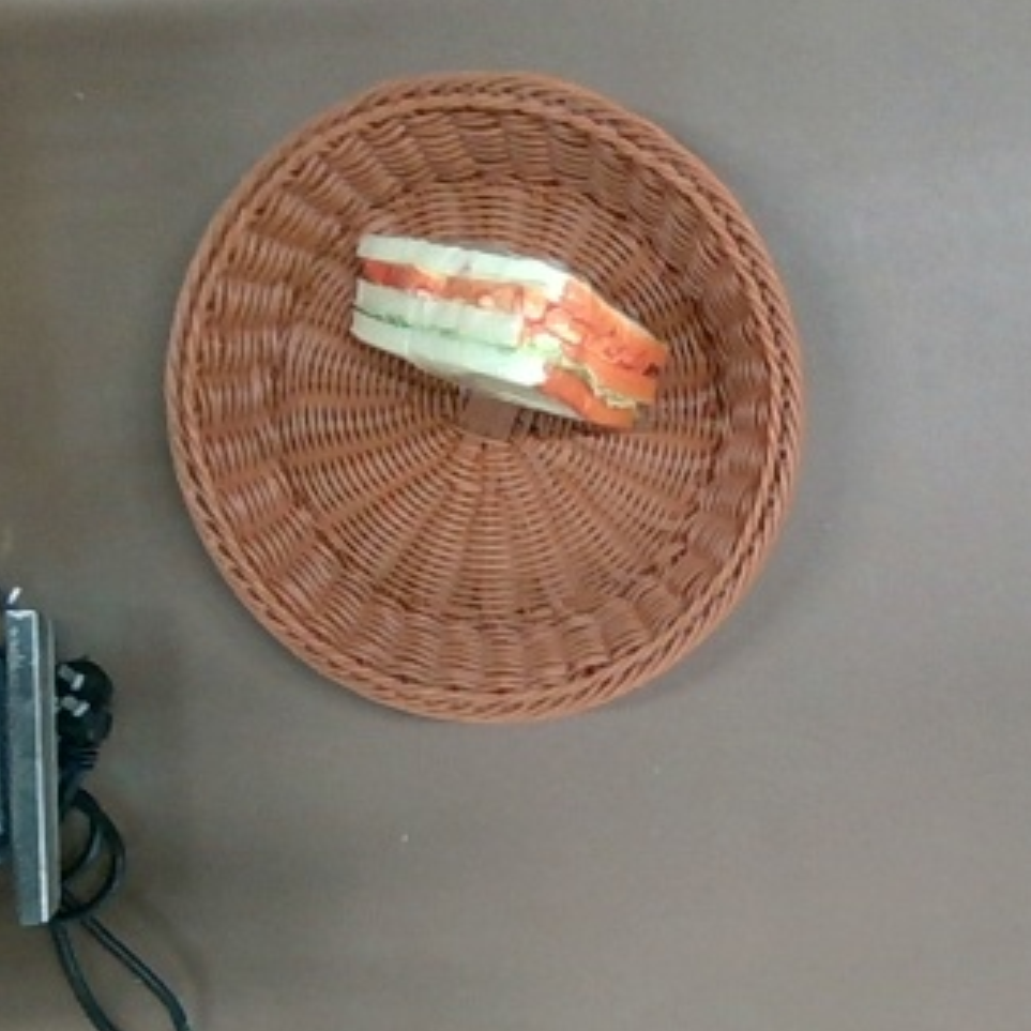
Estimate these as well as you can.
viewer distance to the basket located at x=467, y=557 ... 62.9 cm
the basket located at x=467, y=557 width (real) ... 29.1 cm
